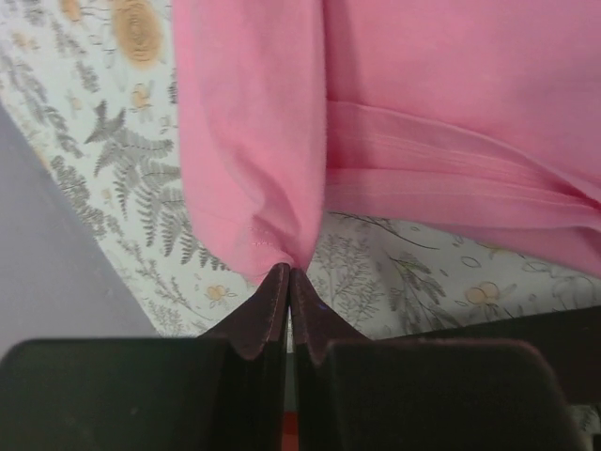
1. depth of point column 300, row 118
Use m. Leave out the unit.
0.176
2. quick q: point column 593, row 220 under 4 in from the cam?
No
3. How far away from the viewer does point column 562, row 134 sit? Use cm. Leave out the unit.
15.2
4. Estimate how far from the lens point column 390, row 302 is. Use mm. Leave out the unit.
227
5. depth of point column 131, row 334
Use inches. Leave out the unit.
15.0
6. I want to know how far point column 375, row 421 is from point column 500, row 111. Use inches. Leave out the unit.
6.6
